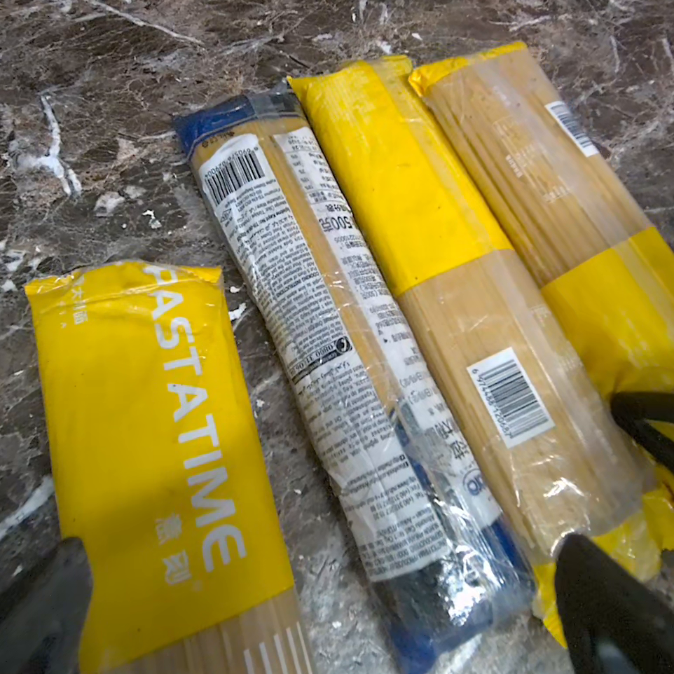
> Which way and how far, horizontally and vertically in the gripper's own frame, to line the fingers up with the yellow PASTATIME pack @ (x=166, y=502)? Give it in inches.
2.2 in to the left and 2.4 in down
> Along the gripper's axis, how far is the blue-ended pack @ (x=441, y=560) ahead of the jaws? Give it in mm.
58 mm
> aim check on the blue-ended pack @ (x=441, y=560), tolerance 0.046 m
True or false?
False
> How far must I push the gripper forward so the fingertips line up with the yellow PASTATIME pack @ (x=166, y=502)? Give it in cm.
6.8 cm
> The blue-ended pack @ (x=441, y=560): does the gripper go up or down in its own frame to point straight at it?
Down
